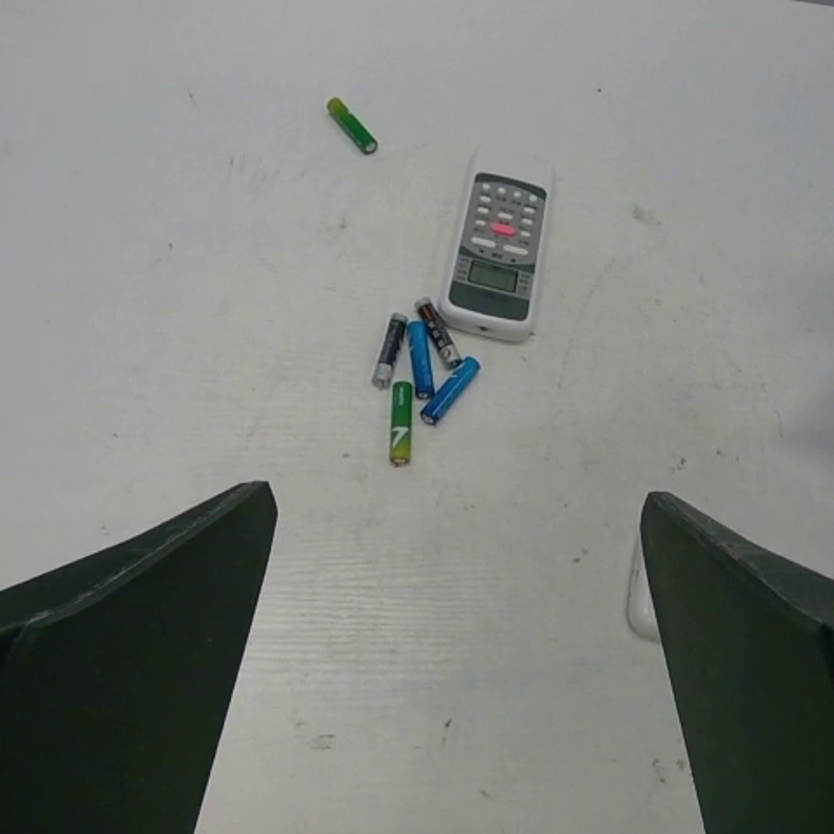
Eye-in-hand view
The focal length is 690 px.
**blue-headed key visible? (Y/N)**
N

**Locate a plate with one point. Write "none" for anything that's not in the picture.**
none

